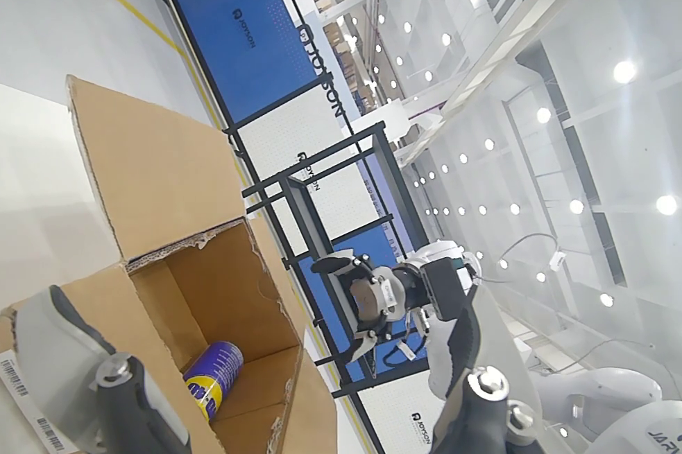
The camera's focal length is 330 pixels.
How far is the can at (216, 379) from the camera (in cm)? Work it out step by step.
Real span ~ 6.3 cm
Opposite edges: (193, 364), (231, 389)
Apparent span = sqrt((231 - 193)**2 + (389 - 364)**2) = 45 px
Distance from the camera = focal length * real span / apparent span = 330 * 6.3 / 45 = 46.2 cm
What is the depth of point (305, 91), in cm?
306.4
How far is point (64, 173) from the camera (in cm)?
41.0
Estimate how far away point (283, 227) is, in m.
3.33
